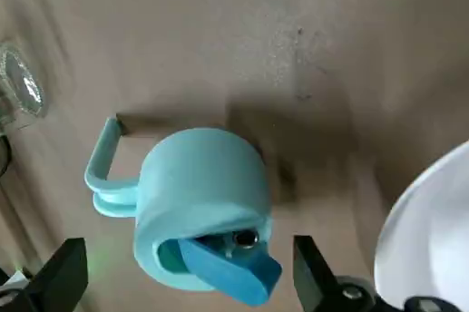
[request] sideways + vertical offset from gripper axis to the lid at 200,205
[centimeters] Round it.
[reply] 0 centimeters right and 2 centimeters up
[request] Report the depth value at the lid at 200,205. [centimeters] Round it.
[reply] 14 centimeters
